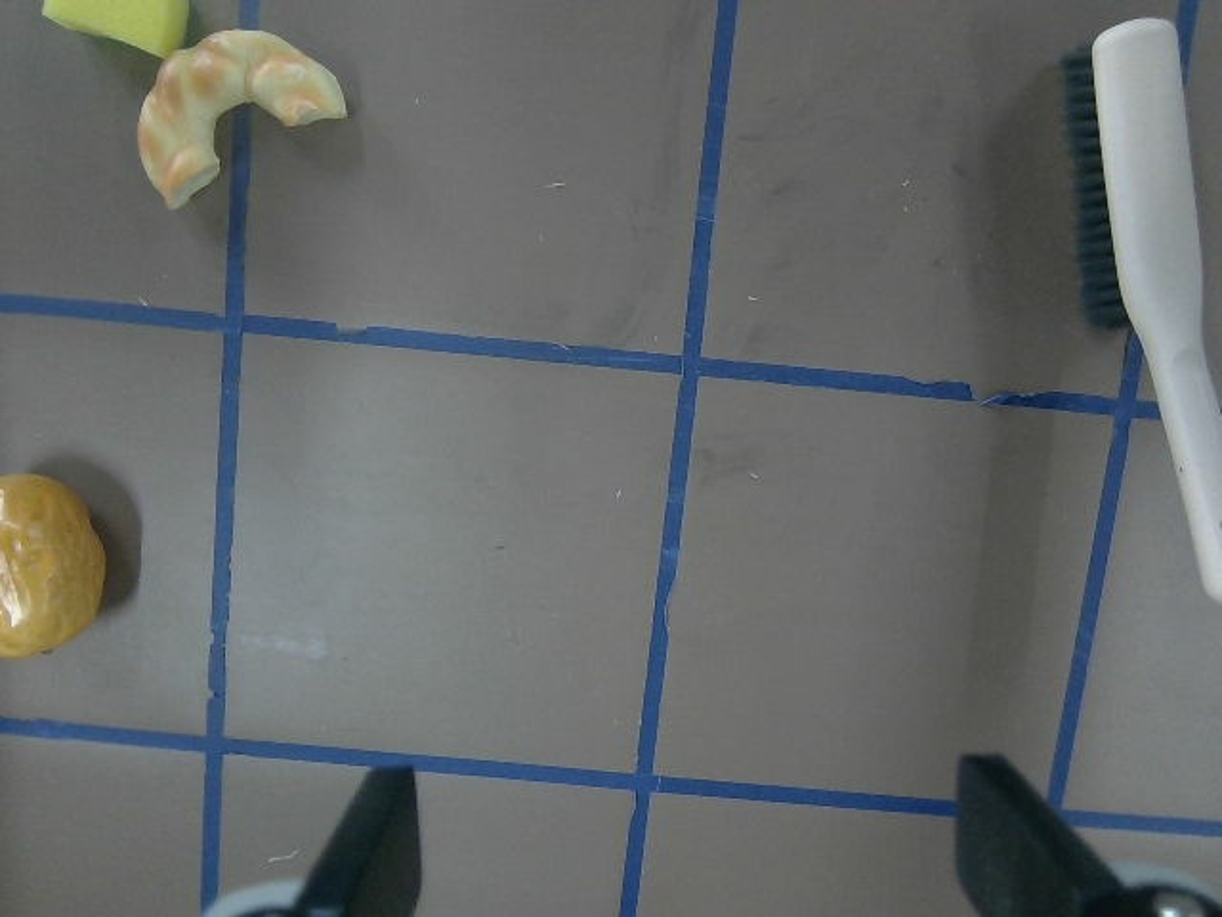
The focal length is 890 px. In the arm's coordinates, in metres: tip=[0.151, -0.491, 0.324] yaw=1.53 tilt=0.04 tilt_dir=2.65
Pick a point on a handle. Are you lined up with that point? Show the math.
Handle: at (1180, 373)
Spot straight below the gripper: (632, 524)
Gap right in the picture ≈ 0.255 m
Gap up in the picture ≈ 0.075 m
Picture right, in the arm's axes = (cos(yaw), sin(yaw)) = (cos(1.53), sin(1.53)) = (0.041, 0.999)
Picture up, in the arm's axes = (-sin(yaw), cos(yaw)) = (-0.999, 0.041)
Move = gap right × picture right + gap up × picture up = 0.255 × (0.041, 0.999) + 0.075 × (-0.999, 0.041) = (-0.064, 0.258) m
Target = tip + move = (0.151, -0.491) + (-0.064, 0.258) = (0.087, -0.233) m
Distance to move = √((-0.064)² + 0.258²) = 0.266 m
Lined up (within 0.02 m)? 0.266 ≥ 0.02, so no
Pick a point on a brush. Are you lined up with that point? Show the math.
Brush: at (1138, 237)
Spot straight below the gripper: (632, 524)
Gap right in the picture ≈ 0.241 m
Gap up in the picture ≈ 0.140 m
Picture right, in the arm's axes = (cos(yaw), sin(yaw)) = (cos(1.53), sin(1.53)) = (0.041, 0.999)
Picture up, in the arm's axes = (-sin(yaw), cos(yaw)) = (-0.999, 0.041)
Move = gap right × picture right + gap up × picture up = 0.241 × (0.041, 0.999) + 0.140 × (-0.999, 0.041) = (-0.130, 0.246) m
Target = tip + move = (0.151, -0.491) + (-0.130, 0.246) = (0.021, -0.245) m
Distance to move = √((-0.130)² + 0.246²) = 0.278 m
Lined up (within 0.02 m)? 0.278 ≥ 0.02, so no
